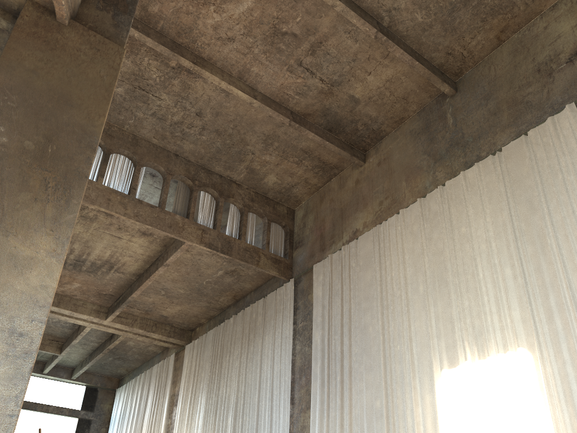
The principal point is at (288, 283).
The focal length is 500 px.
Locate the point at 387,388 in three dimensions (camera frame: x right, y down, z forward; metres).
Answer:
(2.14, 2.26, 10.71)

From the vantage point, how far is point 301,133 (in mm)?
13899

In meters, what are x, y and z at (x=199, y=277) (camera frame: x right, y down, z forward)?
(-3.04, -0.20, 16.96)

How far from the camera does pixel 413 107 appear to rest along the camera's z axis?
12.9 meters

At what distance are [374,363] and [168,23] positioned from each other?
29.3 feet

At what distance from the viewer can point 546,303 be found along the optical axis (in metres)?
8.29

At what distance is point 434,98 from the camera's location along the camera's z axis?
12.6 meters

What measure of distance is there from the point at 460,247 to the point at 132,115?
9318mm

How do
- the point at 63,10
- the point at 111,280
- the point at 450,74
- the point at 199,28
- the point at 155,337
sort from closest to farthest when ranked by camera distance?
the point at 63,10
the point at 199,28
the point at 450,74
the point at 111,280
the point at 155,337

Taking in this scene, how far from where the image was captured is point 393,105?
12910mm

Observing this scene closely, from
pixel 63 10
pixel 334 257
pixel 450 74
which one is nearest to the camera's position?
pixel 63 10

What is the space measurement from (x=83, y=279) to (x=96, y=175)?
535cm

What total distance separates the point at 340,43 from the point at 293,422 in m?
9.52

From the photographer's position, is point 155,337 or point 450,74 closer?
point 450,74

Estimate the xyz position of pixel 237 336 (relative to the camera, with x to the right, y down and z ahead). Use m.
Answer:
(-1.78, 1.86, 17.25)

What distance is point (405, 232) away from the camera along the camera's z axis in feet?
38.6

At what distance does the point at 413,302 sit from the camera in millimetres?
10802

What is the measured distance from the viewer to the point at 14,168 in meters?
4.59

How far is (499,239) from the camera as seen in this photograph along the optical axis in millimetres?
9449

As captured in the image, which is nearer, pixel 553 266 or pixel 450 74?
pixel 553 266

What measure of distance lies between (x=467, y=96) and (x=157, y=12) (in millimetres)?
7317

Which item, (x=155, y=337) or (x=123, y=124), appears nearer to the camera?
(x=123, y=124)

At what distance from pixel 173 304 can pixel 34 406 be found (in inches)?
466
